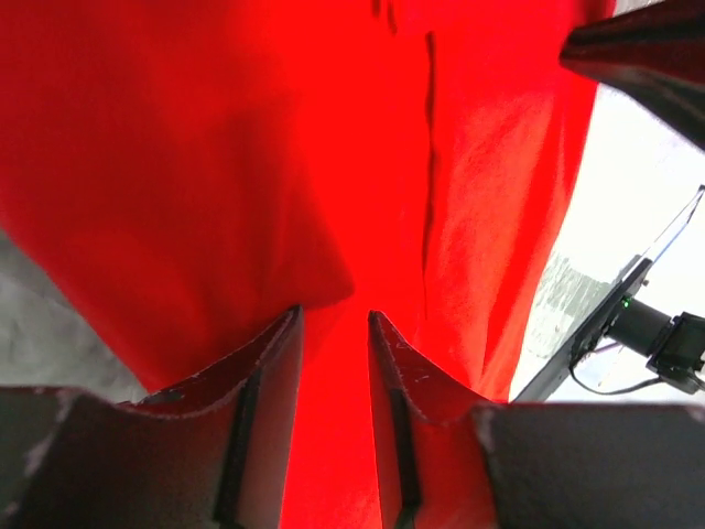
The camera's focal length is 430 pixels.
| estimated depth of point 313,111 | 11.5 centimetres |
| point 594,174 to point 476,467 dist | 32.1 centimetres |
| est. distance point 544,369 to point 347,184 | 45.1 centimetres |
